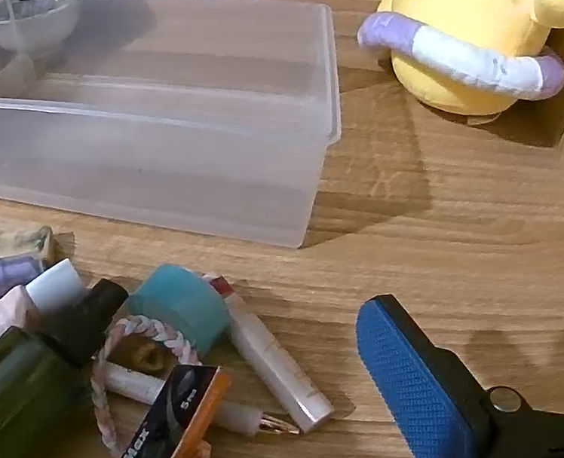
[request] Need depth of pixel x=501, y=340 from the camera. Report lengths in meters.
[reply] 0.211 meters
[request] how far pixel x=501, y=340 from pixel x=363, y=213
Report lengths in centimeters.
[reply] 10.7 centimeters
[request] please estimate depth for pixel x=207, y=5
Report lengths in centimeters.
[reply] 29.5 centimeters
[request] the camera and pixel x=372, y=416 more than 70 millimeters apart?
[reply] yes
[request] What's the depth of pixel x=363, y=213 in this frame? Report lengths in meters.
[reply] 0.265 meters
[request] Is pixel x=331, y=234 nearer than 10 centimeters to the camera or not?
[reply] no
